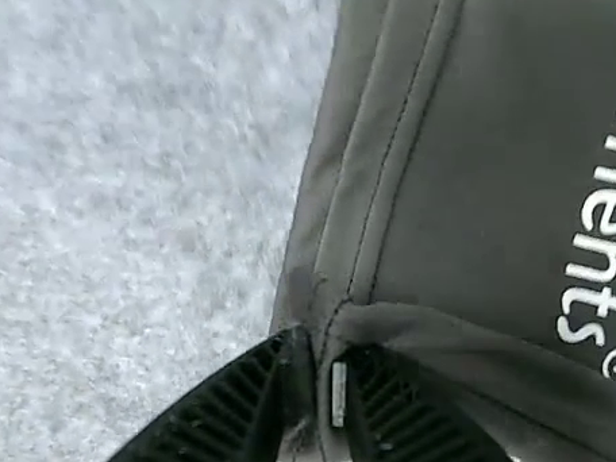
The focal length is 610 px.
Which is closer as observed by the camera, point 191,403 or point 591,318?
point 191,403

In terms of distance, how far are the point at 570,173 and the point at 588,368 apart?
0.048 meters

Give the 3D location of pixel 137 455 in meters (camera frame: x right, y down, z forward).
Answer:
(-0.025, 0.033, 0.092)

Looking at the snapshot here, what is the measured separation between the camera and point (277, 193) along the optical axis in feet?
0.552

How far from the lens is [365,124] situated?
5.71 inches

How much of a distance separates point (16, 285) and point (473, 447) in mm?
143

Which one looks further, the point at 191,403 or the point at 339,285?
the point at 339,285

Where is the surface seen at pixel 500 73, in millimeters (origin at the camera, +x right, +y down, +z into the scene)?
(46, -37, 144)

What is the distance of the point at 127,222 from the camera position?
0.571 ft

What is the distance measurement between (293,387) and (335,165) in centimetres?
5.5

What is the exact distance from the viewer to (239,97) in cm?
16.3

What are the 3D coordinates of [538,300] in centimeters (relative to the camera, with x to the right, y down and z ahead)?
(5.7, 1.7, 14.9)

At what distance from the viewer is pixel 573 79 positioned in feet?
0.474

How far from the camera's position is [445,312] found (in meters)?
0.149

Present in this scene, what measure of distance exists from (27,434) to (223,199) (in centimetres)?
10.2

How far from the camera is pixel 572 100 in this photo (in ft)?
0.475

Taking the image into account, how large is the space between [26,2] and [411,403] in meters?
0.136

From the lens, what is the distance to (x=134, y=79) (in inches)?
6.43

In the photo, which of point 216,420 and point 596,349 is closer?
point 216,420

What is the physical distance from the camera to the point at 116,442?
0.199 m

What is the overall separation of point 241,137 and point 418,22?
0.054 meters
